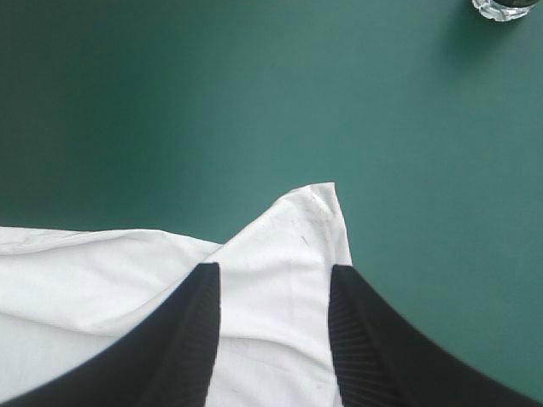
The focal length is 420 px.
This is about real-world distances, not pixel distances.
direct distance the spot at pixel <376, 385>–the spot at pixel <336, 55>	0.370 m
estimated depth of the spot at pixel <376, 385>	0.077 m
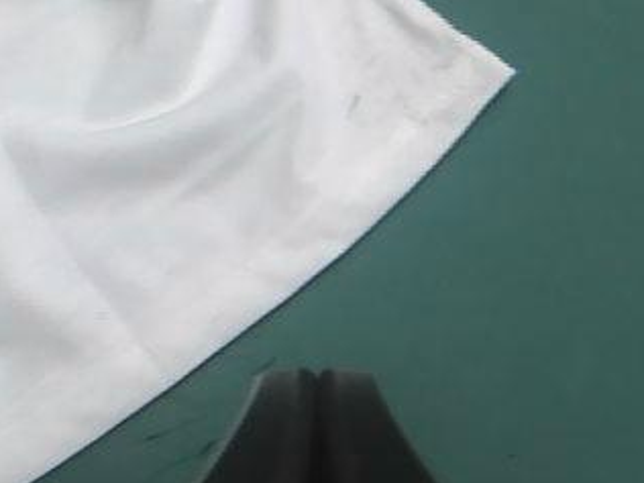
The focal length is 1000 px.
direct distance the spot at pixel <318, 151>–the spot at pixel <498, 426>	0.114 m
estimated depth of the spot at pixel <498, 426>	0.347 m
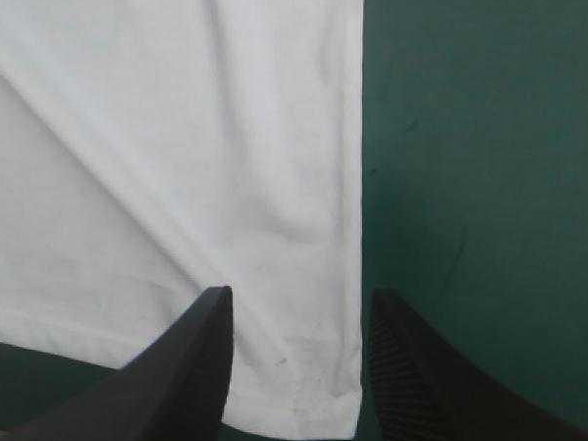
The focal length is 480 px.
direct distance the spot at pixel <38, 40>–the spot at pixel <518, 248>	0.300 m
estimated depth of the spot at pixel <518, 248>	0.252 m
